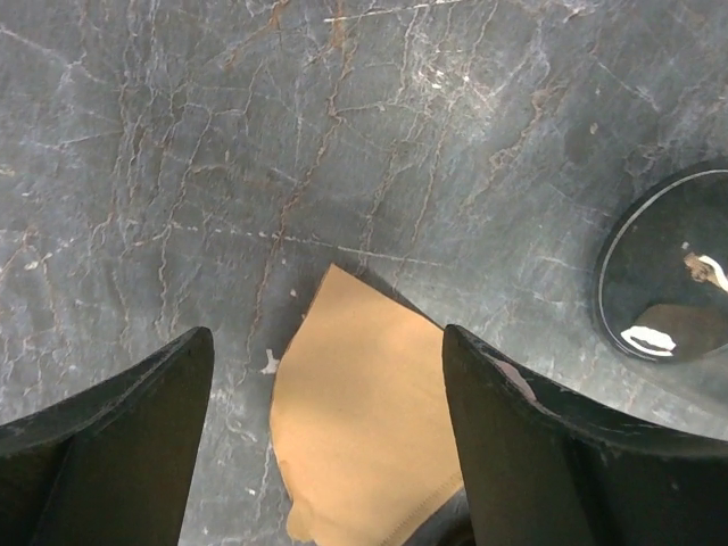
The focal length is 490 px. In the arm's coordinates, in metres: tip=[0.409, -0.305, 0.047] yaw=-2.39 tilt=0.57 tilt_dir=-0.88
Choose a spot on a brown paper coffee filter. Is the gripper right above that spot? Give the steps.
Brown paper coffee filter: pixel (362, 437)
Going straight down, the gripper lands at: (322, 295)
Offset right in the picture ≈ 0.016 m
Offset up in the picture ≈ -0.065 m
Picture right, in the arm's axes = (cos(yaw), sin(yaw)) = (cos(-2.39), sin(-2.39)) = (-0.731, -0.683)
Picture up, in the arm's axes = (-sin(yaw), cos(yaw)) = (0.683, -0.731)
Move = offset right × picture right + offset up × picture up = 0.016 × (-0.731, -0.683) + (-0.065) × (0.683, -0.731) = (-0.056, 0.037) m
New position = tip + move = (0.409, -0.305) + (-0.056, 0.037) = (0.353, -0.268) m
Length of the move = √((-0.056)² + 0.037²) = 0.067 m
Lined up (within 0.02 m)? 0.067 ≥ 0.02, so no
